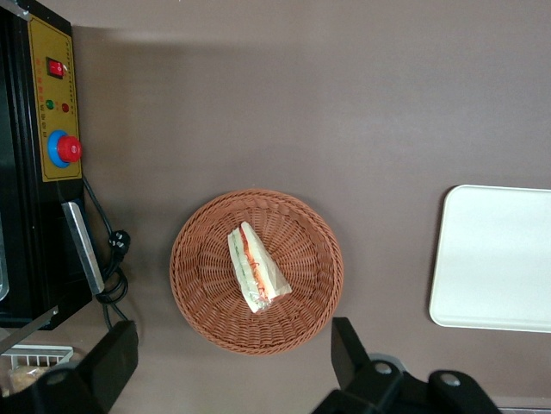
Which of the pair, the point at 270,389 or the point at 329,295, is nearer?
the point at 329,295

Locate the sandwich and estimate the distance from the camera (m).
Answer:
(256, 268), 0.517 m

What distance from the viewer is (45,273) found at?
49.5cm

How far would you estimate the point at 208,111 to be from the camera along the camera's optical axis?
57.5cm

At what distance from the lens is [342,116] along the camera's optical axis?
572 mm

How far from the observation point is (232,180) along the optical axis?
59.3 cm

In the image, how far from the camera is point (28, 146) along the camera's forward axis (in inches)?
18.20

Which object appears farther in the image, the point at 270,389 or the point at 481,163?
the point at 270,389

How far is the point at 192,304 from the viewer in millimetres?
588

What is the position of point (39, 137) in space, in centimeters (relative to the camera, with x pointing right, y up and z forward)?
(-34.1, 10.6, 47.4)

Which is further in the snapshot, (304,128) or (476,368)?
(476,368)

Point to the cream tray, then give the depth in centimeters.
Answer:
[495,259], 60.5 centimeters

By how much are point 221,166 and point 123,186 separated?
18.2 centimetres

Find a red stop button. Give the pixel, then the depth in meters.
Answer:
(70,149), 0.534 meters

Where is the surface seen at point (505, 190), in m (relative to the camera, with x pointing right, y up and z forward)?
(0.402, 0.038, 0.585)

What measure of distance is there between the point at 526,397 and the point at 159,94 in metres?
0.889

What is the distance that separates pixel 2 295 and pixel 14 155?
20.1cm

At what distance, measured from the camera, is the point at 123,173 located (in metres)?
0.595

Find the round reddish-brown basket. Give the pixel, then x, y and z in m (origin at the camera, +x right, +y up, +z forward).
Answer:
[198, 285], at (-0.145, -0.133, 0.607)

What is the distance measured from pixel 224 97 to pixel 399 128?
30.7cm

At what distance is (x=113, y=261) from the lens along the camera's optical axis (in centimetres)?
60.0
